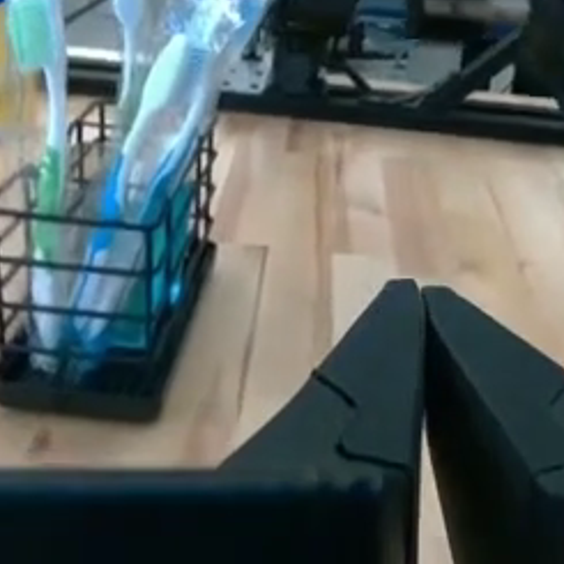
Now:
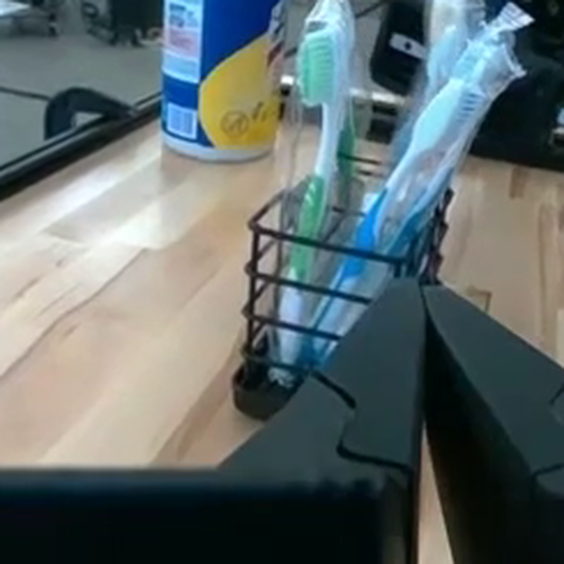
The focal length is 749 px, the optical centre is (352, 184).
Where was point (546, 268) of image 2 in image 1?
[324, 217]
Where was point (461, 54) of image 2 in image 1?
[187, 8]
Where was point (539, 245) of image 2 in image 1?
[317, 195]
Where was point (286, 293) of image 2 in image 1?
[37, 275]
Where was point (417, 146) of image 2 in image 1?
[148, 106]
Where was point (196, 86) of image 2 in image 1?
out of view
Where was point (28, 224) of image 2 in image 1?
out of view
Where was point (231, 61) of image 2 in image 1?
out of view
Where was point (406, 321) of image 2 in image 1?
on the gripper
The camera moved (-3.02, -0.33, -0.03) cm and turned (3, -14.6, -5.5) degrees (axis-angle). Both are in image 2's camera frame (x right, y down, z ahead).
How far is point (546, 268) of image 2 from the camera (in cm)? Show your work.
In image 1: (324, 217)
Lens distortion: small
Without the rotation = (324, 217) rotated by (-3, 14.6, 5.5) degrees = (512, 264)
Parallax in x = 512 - 546 = -34 px
Pixels from centre = 512 - 352 = 160 px
Depth = (focal length * move right - pixels from centre * move ahead) / parallax = (749 * (-3.02) - 160 * (-0.03)) / (-34) = (-2261.98 - (-4.8)) / (-34) = -2257.18 / (-34) = 66.4 cm
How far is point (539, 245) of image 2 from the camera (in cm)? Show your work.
In image 1: (317, 195)
Lens distortion: small
Without the rotation = (317, 195) rotated by (-3, 14.6, 5.5) degrees = (507, 241)
Parallax in x = 507 - 539 = -32 px
Pixels from centre = 507 - 352 = 155 px
Depth = (focal length * move right - pixels from centre * move ahead) / parallax = (749 * (-3.02) - 155 * (-0.03)) / (-32) = (-2261.98 - (-4.65)) / (-32) = -2257.33 / (-32) = 70.5 cm
